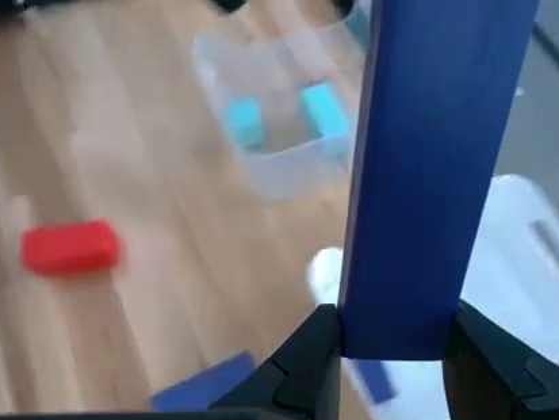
After rotating the frame by 180°, which direction from the purple-blue bar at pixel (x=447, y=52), right or left, would you look to find the blue block at pixel (x=242, y=115)?

right

Which word wrongly describes where the purple-blue bar is relative to the blue block at pixel (x=242, y=115), right or left?

left

In a nearest-first ordering of the purple-blue bar and the blue block at pixel (x=242, y=115) by distance from the camera, would placing the blue block at pixel (x=242, y=115) second be wrong or correct?

correct

